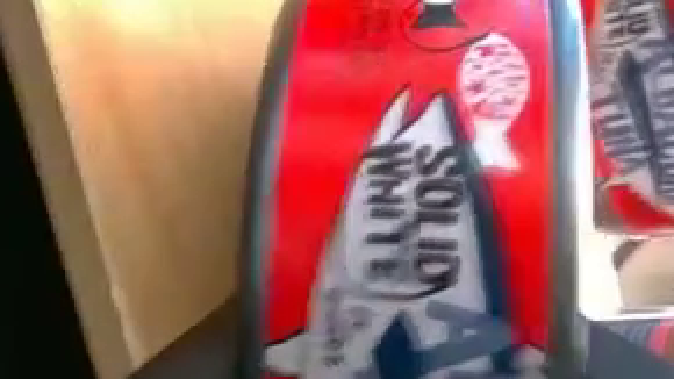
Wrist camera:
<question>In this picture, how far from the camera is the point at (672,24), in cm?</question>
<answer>That's 15.9 cm.</answer>
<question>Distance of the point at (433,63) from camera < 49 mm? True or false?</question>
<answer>False.</answer>
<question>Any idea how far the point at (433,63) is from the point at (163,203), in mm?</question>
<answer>Around 57 mm, point to point.</answer>
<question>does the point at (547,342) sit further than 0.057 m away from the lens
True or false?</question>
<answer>True.</answer>
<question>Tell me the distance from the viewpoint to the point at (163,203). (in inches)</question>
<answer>Somewhere near 4.8 in.</answer>
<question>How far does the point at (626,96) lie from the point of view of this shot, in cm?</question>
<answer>Estimated at 16.5 cm.</answer>
